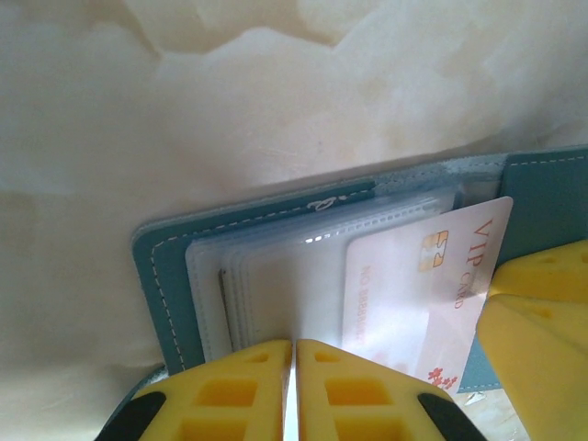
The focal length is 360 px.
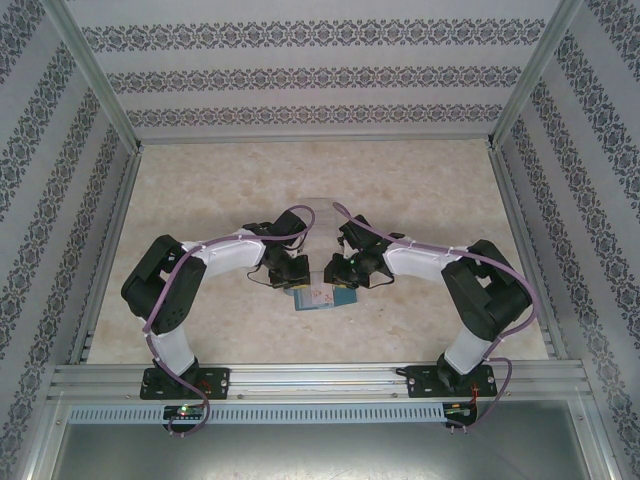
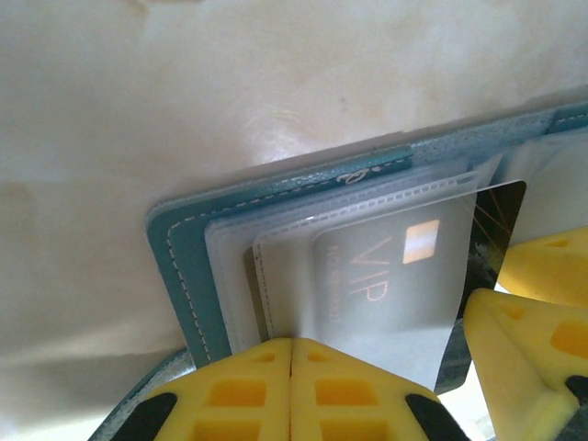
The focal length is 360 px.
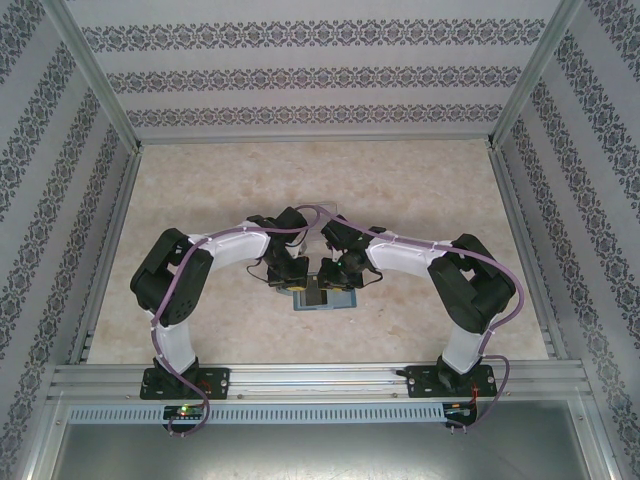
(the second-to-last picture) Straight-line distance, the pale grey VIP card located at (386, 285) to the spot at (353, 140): 39 mm.
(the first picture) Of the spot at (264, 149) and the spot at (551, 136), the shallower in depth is the spot at (264, 149).
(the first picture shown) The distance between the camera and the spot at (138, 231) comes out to 75 mm.
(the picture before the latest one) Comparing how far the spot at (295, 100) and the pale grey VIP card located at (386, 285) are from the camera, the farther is the pale grey VIP card located at (386, 285).
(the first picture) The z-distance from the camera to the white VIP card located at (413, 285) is 101 mm.
